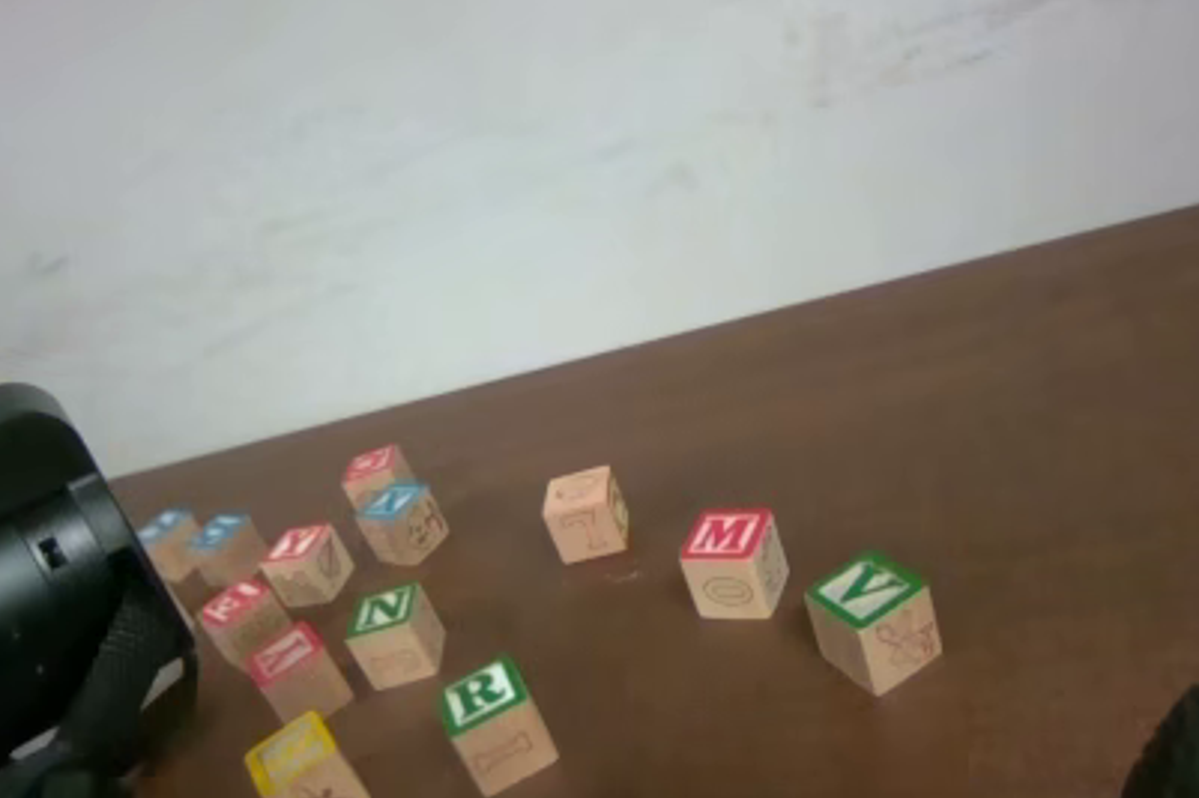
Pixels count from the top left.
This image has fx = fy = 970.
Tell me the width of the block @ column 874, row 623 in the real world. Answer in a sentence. The width across the block @ column 874, row 623 works out to 4.1 cm.
